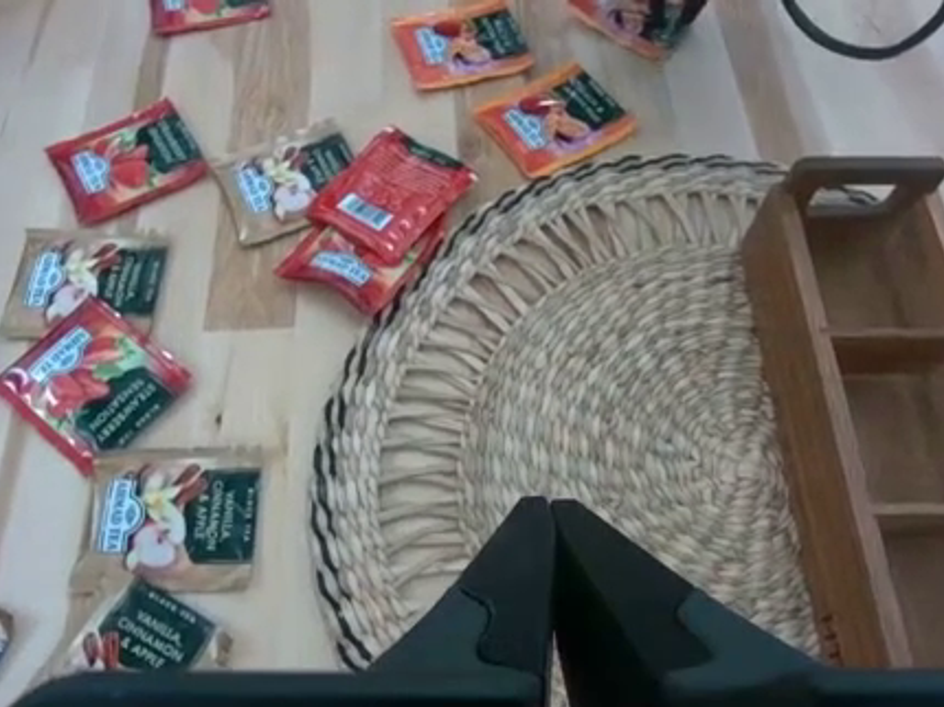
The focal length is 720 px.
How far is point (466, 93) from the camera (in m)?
0.43
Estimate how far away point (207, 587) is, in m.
0.30
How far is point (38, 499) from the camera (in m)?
0.32
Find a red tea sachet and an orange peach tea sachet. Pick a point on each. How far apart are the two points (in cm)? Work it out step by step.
Red tea sachet: at (135, 161), depth ≈ 39.9 cm
Orange peach tea sachet: at (558, 119), depth ≈ 41.9 cm
Difference across the image ≈ 24.3 cm
Depth difference = 41.9 − 39.9 = 2.0 cm
Distance = √(difference across the image² + depth difference²) = √(24.3² + 2.0²) = 24.4 cm
